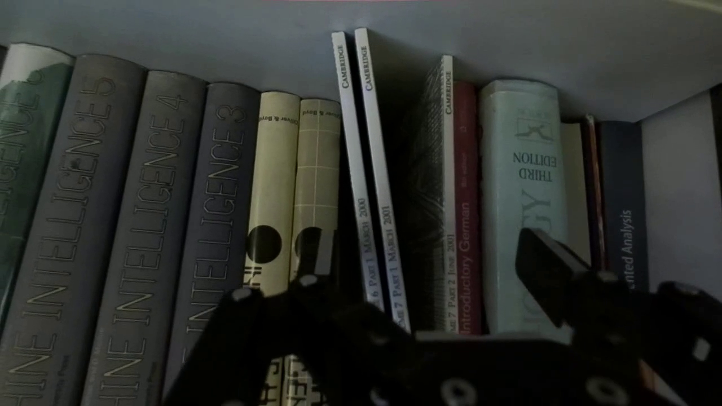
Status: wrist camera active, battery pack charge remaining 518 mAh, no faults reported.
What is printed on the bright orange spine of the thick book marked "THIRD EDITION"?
That spine is pale blue-green, not orange.

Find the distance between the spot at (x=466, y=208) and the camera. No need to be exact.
20 cm

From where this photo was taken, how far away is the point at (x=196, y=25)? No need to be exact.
20 cm

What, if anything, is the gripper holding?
Nothing appears to be held.

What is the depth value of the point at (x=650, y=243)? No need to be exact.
23 cm

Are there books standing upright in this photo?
Yes, there are.

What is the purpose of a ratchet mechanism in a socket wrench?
It allows the handle to swing back freely so that a fastener can be turned in one direction without removing the wrench.

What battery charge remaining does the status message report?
The status message reports 518 mAh of battery charge remaining.

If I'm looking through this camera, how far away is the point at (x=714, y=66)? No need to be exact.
18 cm

